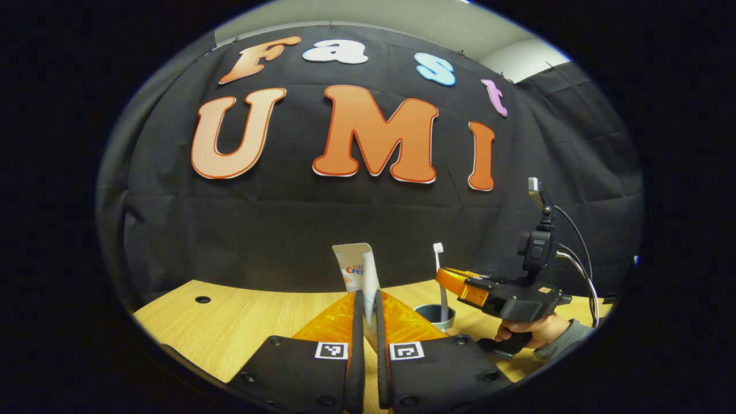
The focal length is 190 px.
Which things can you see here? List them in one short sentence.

I can see a tube of toothpaste, a toothbrush in a cup, two grippers, a hand, a table, and large colorful letters on a black curtain.

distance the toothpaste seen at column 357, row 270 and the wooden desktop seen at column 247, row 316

About 17.0 inches.

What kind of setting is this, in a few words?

A wooden table before a black curtain

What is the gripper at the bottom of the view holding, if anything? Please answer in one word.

Toothpaste

